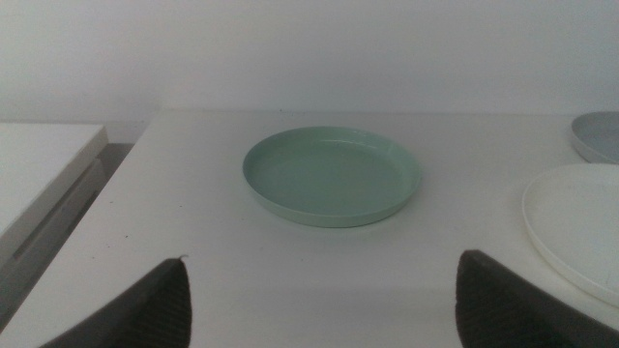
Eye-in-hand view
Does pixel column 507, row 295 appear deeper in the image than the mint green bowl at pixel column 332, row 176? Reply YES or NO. NO
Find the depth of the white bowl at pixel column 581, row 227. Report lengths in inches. Maybe 16.0 in.
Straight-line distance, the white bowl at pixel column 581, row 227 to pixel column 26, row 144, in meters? The distance is about 0.611 m.
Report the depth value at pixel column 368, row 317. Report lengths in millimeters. That's 317 mm.
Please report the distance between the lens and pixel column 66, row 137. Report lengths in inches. The camera is 21.5 in from pixel column 66, row 137.
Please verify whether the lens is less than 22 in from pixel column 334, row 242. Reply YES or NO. YES
